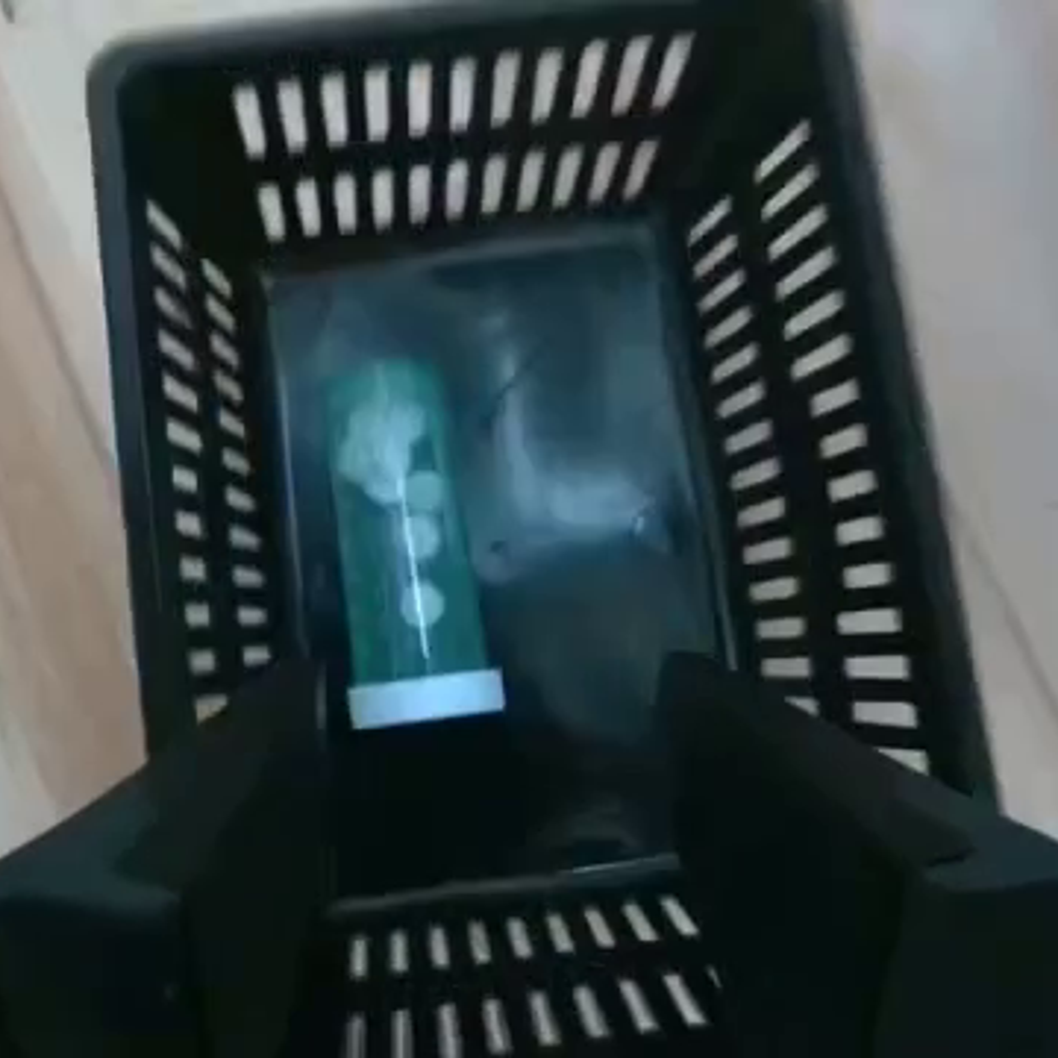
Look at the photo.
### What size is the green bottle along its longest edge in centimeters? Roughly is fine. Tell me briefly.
Estimated 7 centimetres.

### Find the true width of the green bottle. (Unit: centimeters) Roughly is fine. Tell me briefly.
I'd say 2 centimetres.

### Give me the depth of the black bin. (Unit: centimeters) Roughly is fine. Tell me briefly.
About 18 centimetres.

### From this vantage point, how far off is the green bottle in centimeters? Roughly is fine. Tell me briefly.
Its depth is about 16 centimetres.

